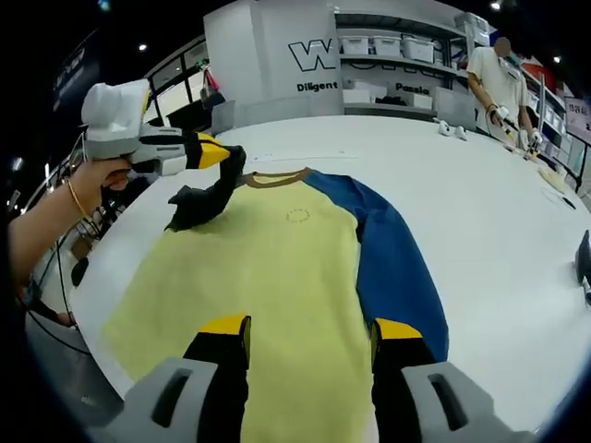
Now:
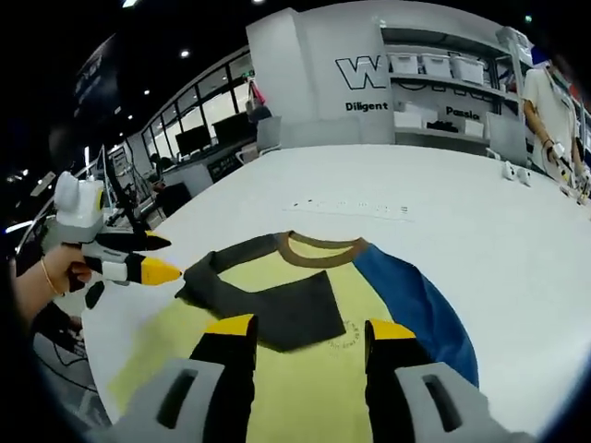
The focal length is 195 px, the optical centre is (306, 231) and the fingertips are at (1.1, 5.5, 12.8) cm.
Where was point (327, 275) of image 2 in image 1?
[283, 189]
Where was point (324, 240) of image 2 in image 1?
[280, 173]
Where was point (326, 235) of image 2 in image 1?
[281, 171]
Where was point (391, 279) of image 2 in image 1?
[331, 185]
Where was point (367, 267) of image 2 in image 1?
[312, 181]
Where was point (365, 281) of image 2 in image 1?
[311, 188]
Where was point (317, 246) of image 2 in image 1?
[274, 177]
